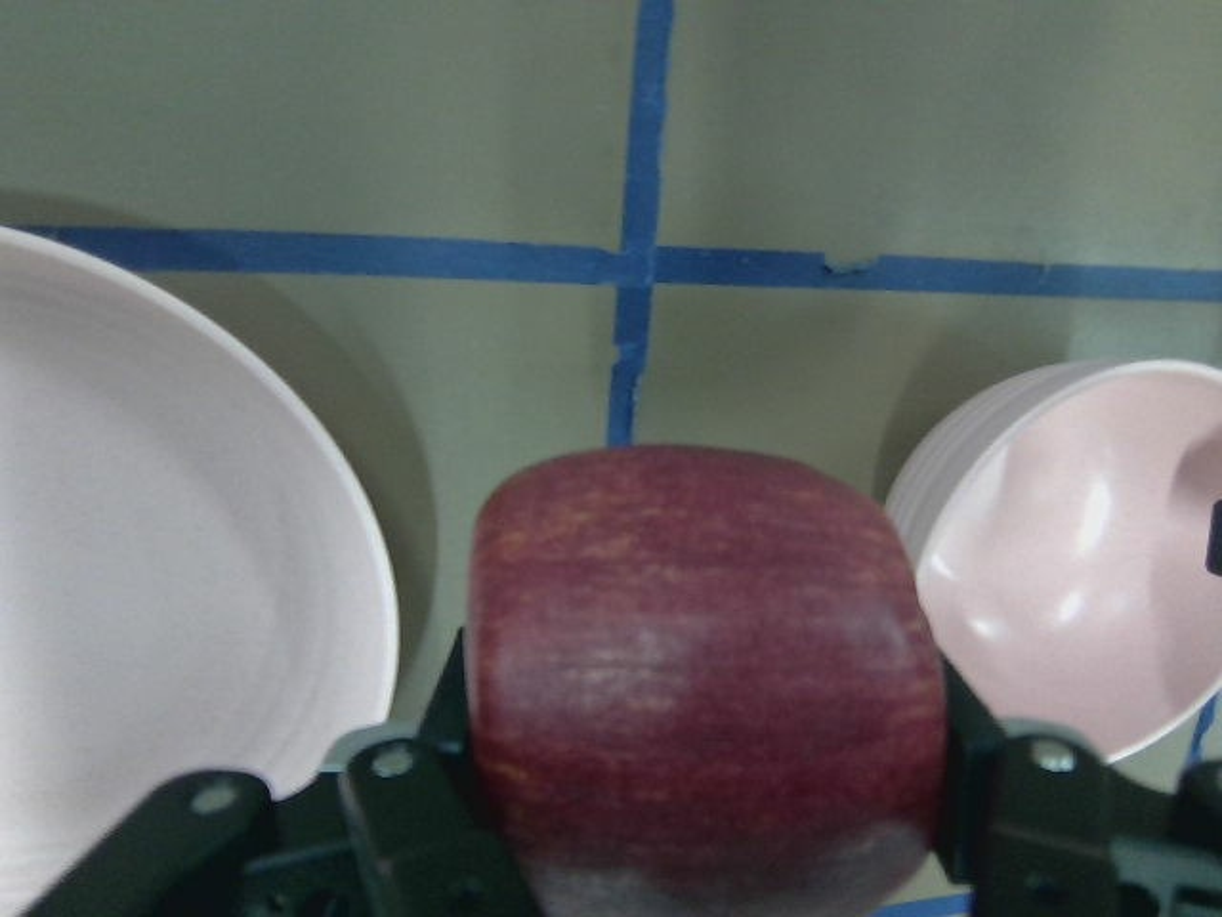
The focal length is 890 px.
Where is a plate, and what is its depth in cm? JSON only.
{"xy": [201, 616], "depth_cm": 23.5}
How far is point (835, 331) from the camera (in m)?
0.257
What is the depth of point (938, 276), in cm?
25.9
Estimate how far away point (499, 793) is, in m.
0.117
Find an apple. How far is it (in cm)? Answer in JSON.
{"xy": [707, 667], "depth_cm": 11.4}
